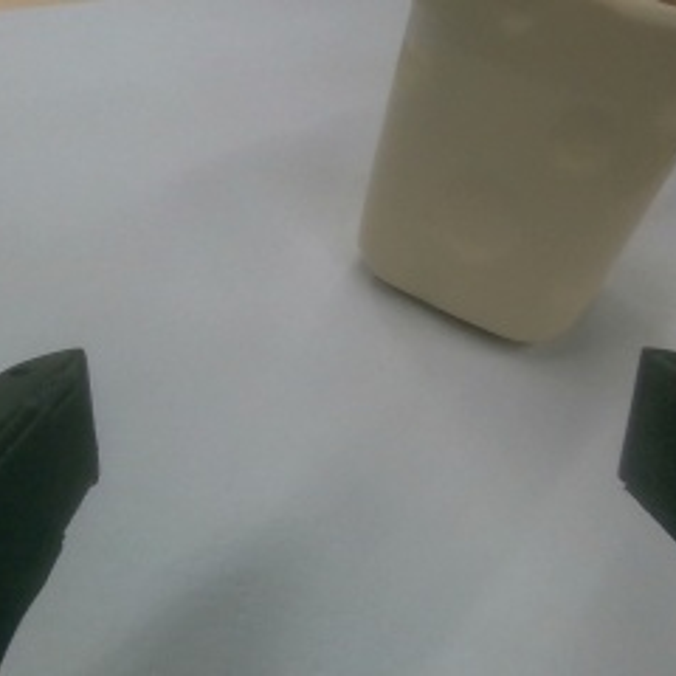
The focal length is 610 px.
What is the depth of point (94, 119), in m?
0.284
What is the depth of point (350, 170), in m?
0.282
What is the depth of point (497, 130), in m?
0.163
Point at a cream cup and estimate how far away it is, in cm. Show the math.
Position in the image: (545, 156)
Edge pixels: (388, 109), (667, 178)
Apparent span = sqrt((667 - 388)^2 + (178 - 109)^2) = 287 px
Actual span: about 7.8 cm
Distance from the camera = focal length * actual span / apparent span = 610 * 7.8 / 287 = 16.6 cm
